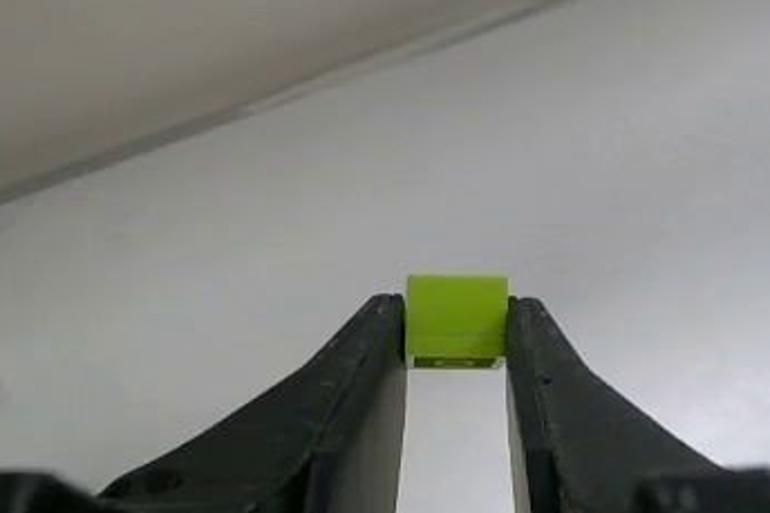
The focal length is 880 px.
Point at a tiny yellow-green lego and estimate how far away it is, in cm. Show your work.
Pixel: (453, 312)
Edges: (456, 276), (456, 368)
Apparent size = 368 - 276 = 92 px
Actual size: about 1.5 cm
Distance = focal length * actual size / apparent size = 880 * 1.5 / 92 = 14.3 cm
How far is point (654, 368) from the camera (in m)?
0.479
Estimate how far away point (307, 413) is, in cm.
9.3
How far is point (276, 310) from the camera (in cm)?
51.0
